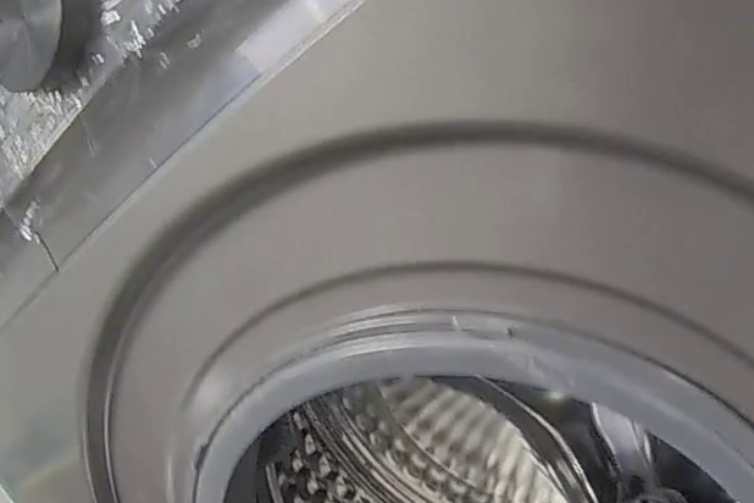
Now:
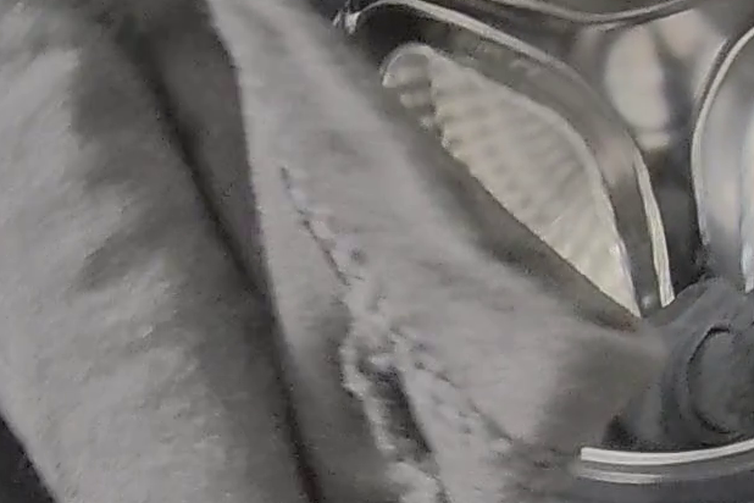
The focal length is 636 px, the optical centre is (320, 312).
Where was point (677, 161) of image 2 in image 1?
[581, 417]
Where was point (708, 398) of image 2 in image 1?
out of view
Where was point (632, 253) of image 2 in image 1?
[563, 482]
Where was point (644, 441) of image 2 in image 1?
out of view
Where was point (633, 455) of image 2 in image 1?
out of view
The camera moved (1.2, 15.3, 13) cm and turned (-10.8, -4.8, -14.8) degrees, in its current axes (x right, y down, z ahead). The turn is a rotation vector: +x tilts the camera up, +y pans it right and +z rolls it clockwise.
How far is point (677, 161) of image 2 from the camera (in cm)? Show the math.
In image 1: (581, 417)
Lens distortion: too large to triangulate
Depth ≈ 38.0 cm
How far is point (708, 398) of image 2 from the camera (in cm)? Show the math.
In image 1: out of view, so can't triangulate
Depth ≈ 24.8 cm
